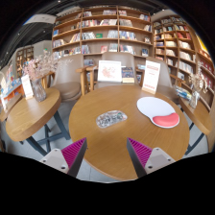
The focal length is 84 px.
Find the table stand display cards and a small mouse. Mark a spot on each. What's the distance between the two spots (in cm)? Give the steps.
Table stand display cards: pixel (110, 70), depth ≈ 100.1 cm
Small mouse: pixel (110, 119), depth ≈ 29.3 cm
Gap in the image plane ≈ 51.1 cm
Depth gap = 100.1 - 29.3 = 70.8 cm
Total distance = sqrt(gap in the image plane^2 + depth gap^2) = sqrt(51.1^2 + 70.8^2) = 87.3 cm
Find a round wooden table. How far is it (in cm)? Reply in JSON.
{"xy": [115, 144], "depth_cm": 22.9}
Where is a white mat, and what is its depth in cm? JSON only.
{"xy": [156, 109], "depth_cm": 37.7}
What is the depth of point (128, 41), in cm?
155.2
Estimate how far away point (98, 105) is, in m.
0.400
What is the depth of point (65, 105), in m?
1.401
